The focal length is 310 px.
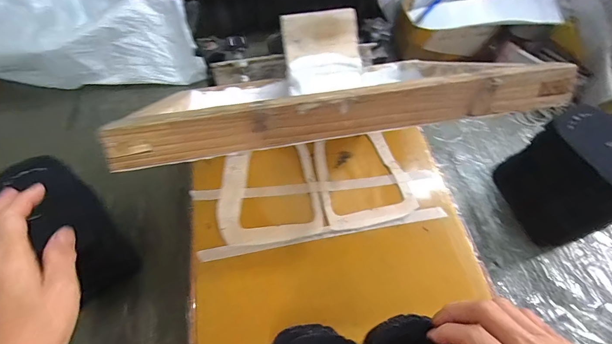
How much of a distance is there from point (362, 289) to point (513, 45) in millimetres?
509

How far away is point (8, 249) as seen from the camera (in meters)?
0.225

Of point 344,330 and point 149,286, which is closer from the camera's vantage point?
point 344,330

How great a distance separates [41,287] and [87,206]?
0.782 ft

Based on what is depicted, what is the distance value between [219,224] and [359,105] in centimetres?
27.2

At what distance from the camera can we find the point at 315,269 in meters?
0.390

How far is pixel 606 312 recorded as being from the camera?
39.6 centimetres

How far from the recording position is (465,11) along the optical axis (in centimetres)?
57.3

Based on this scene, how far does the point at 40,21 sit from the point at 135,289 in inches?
19.48

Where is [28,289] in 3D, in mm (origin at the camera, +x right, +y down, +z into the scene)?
(-194, 82, 217)

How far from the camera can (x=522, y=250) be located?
440mm

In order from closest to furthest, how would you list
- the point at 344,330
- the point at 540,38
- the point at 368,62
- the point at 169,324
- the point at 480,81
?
1. the point at 480,81
2. the point at 344,330
3. the point at 169,324
4. the point at 368,62
5. the point at 540,38

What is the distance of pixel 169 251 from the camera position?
44.6cm

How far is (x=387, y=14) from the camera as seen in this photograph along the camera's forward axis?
0.653 meters

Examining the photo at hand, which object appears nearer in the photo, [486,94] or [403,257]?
[486,94]

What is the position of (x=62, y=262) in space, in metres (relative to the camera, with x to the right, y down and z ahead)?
(-0.191, 0.071, 0.244)

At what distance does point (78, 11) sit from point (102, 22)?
89 mm

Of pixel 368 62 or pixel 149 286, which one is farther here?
pixel 368 62

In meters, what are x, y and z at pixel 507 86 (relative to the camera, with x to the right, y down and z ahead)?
(0.152, -0.065, 0.236)

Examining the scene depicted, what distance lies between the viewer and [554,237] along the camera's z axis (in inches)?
16.26

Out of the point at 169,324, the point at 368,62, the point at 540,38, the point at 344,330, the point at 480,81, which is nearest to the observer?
the point at 480,81

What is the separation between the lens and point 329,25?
418 millimetres

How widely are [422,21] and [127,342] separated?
71.8cm
